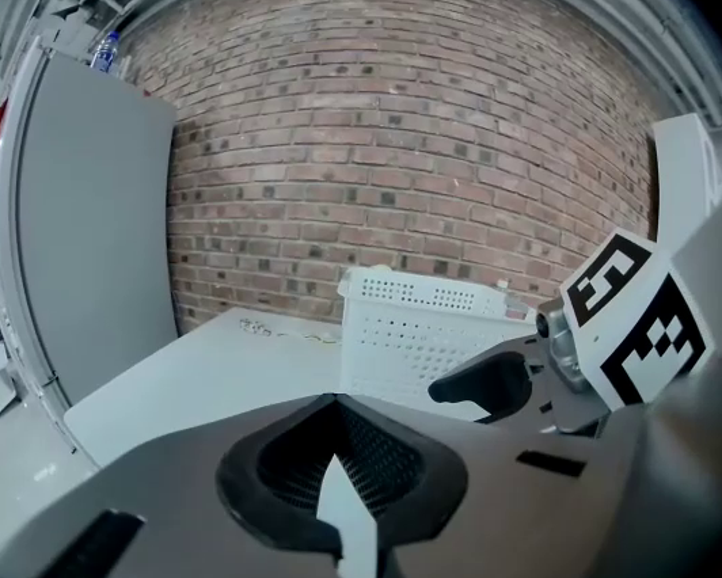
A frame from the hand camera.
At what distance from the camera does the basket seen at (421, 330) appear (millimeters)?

258

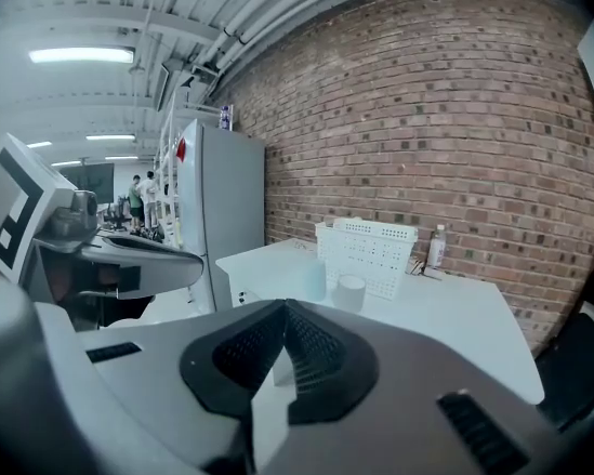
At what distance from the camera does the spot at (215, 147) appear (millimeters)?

870

